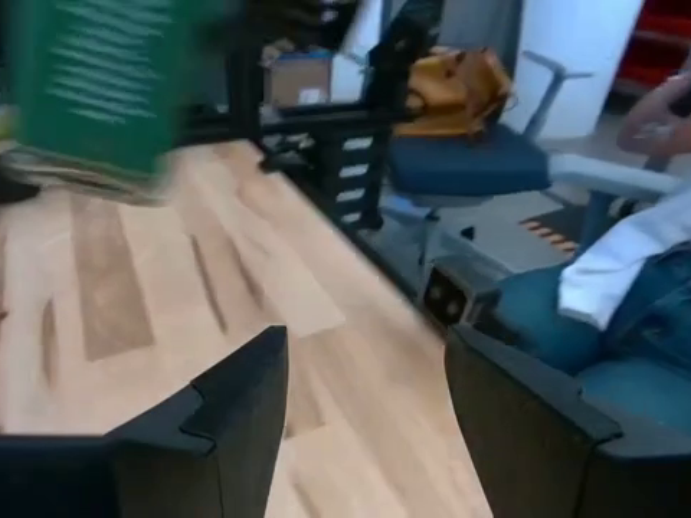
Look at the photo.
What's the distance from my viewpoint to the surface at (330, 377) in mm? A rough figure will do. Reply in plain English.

It's 286 mm away.

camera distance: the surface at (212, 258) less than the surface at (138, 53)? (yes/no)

No.

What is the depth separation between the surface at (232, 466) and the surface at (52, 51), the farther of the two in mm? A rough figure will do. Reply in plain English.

The surface at (52, 51) is farther by 52 mm.

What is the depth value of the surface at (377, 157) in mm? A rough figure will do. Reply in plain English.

755 mm or so.

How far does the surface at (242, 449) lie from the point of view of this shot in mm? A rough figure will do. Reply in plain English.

67 mm.

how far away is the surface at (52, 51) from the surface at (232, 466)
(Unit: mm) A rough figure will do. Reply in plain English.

Approximately 115 mm.

